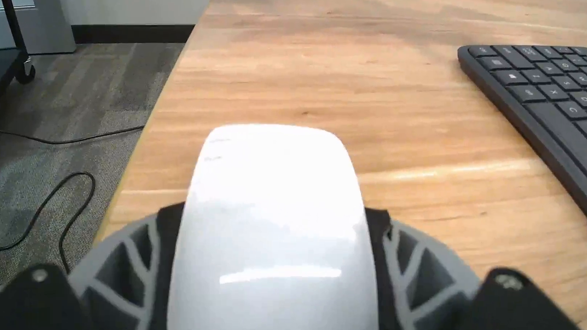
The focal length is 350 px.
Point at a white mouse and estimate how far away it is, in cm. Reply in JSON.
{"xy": [273, 301], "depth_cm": 8.0}
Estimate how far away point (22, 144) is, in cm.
119.1
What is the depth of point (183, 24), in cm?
188.0
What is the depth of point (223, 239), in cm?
8.9
